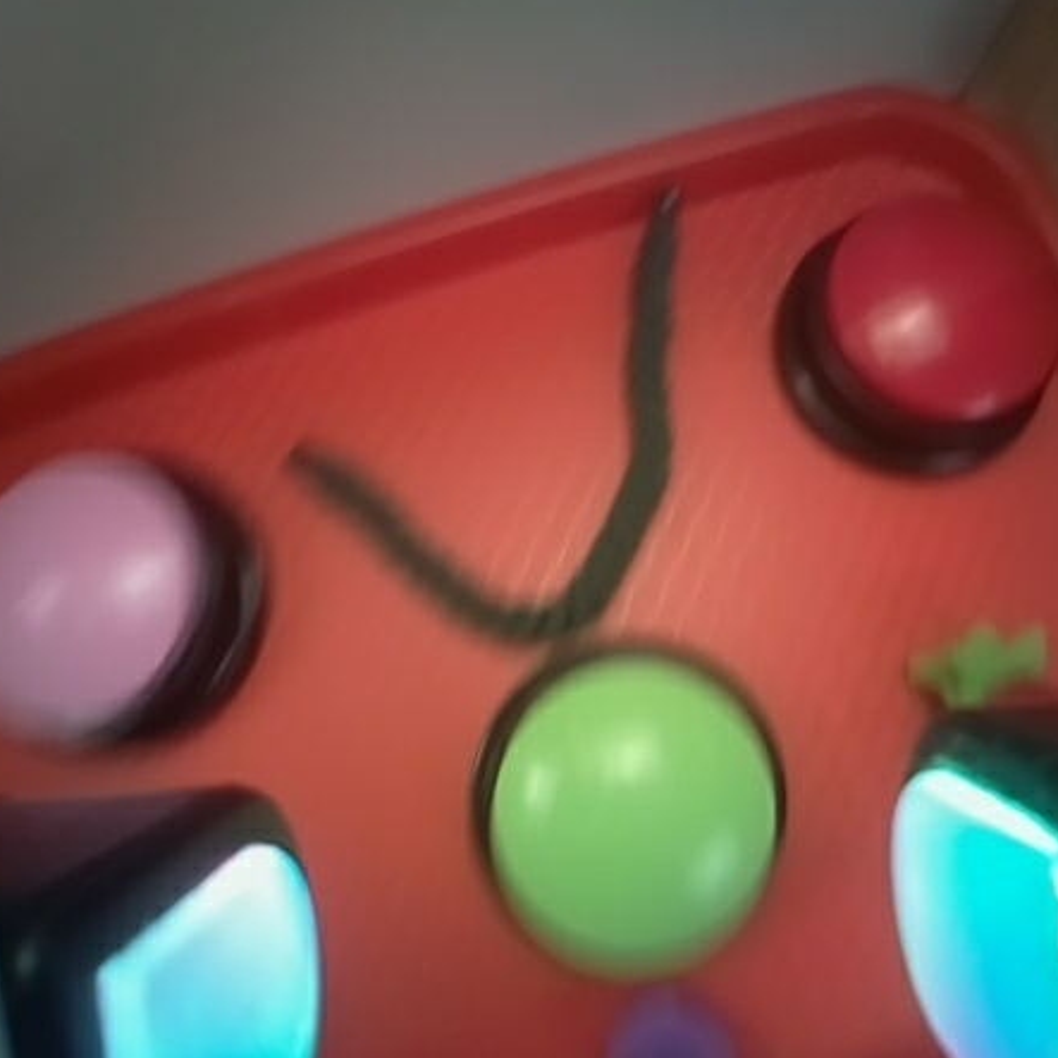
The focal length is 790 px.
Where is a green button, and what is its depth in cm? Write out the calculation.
Location: (634, 827)
Edges: (588, 970), (680, 663)
Span in pixels = √((680 - 588)² + (970 - 663)²) = 320 px
True span ≈ 8.2 cm
Depth = focal length · true span / span in pixels = 790 · 8.2 / 320 = 20.2 cm
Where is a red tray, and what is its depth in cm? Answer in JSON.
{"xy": [443, 345], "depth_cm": 24.9}
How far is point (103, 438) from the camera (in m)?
0.239
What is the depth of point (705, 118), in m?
0.245
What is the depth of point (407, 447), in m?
0.242
